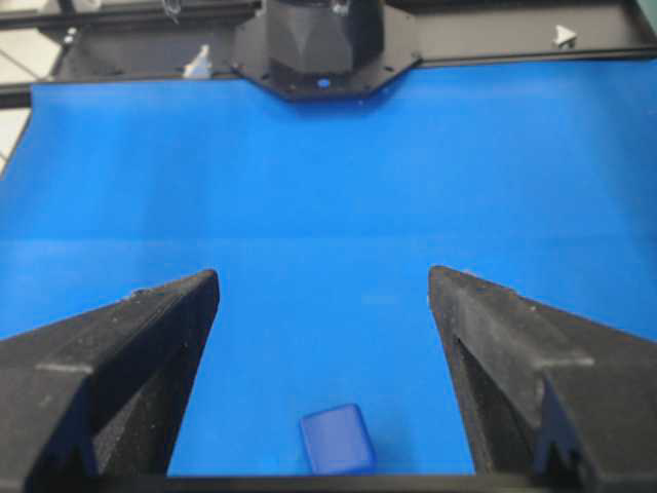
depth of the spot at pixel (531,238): 54.1 cm.
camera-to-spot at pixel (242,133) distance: 64.6 cm.
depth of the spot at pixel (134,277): 52.8 cm.
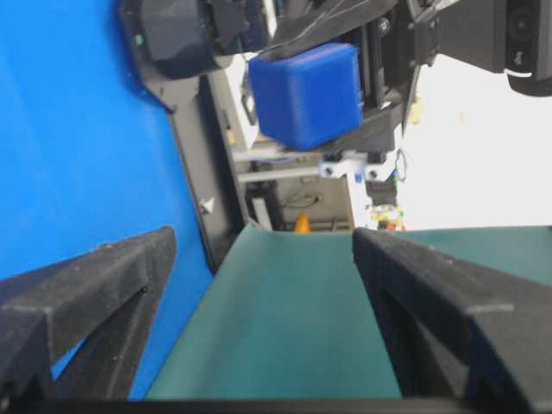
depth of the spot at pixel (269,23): 67.3 cm.
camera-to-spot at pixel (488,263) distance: 78.2 cm.
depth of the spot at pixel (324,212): 352.6 cm.
